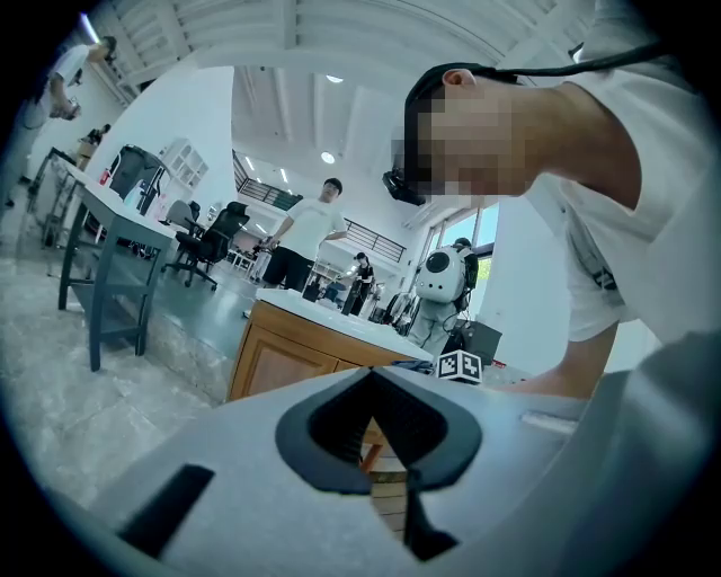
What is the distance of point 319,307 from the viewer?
29.68 inches

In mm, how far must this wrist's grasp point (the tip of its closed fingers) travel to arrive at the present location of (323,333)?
398

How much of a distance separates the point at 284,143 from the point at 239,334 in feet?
27.63

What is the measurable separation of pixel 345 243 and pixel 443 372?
6.79 metres

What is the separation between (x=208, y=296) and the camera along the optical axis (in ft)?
4.57

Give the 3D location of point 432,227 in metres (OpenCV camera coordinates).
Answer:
(2.731, -2.333, 6.374)

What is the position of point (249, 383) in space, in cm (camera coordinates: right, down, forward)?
(-35.2, 30.4, 41.7)

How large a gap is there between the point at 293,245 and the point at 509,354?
117.89 inches

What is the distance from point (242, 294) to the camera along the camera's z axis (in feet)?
7.12

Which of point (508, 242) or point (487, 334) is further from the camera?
point (508, 242)

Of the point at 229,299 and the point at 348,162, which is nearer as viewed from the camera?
the point at 229,299

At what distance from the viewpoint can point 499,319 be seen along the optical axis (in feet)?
7.20

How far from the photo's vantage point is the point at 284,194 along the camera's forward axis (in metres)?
6.23

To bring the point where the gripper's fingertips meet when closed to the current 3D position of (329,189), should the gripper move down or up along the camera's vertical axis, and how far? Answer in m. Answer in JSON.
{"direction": "up", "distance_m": 1.082}

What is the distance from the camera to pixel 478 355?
1620 mm

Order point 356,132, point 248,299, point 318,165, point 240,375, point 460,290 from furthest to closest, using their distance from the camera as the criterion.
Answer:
1. point 318,165
2. point 356,132
3. point 248,299
4. point 460,290
5. point 240,375

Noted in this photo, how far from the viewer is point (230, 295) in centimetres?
181.4

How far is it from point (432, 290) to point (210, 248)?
2.22 metres

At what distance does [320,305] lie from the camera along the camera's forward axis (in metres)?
0.78

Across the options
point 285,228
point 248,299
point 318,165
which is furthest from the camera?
point 318,165

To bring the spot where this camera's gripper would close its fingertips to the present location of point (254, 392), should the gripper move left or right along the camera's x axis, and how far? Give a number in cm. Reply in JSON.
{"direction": "left", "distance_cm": 35.0}

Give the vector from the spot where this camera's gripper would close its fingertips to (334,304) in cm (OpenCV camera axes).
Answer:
(-16.0, 4.7, 72.8)

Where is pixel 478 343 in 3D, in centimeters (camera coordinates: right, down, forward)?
(126.1, 64.8, 161.7)

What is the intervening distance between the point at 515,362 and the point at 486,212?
12.493 ft

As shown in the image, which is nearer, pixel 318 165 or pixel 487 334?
pixel 487 334

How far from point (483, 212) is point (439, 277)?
4.24m

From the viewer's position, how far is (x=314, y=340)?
46.9 cm
